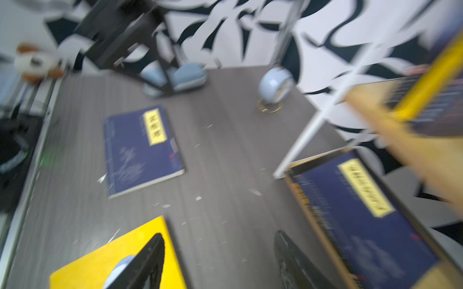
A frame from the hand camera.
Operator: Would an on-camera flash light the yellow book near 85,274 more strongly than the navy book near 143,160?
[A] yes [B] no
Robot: [A] yes
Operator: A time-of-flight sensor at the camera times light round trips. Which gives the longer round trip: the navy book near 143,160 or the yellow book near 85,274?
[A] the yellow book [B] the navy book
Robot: [B] the navy book
